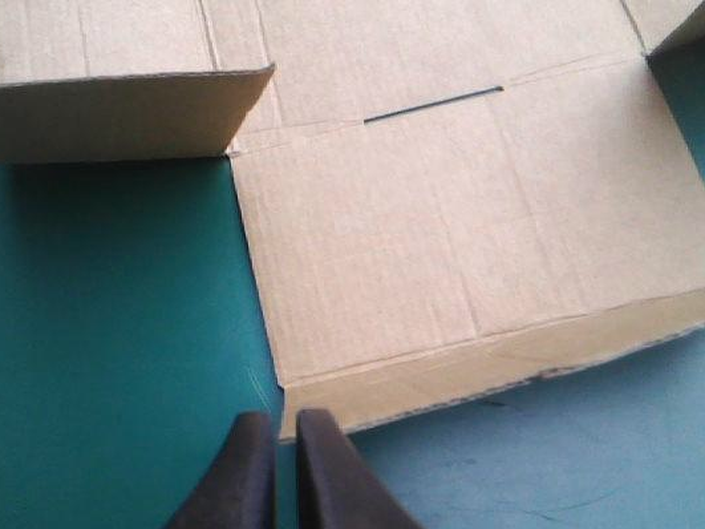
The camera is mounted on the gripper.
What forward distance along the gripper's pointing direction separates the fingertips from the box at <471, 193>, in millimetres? Close to 166 mm.
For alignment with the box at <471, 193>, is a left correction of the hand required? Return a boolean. false
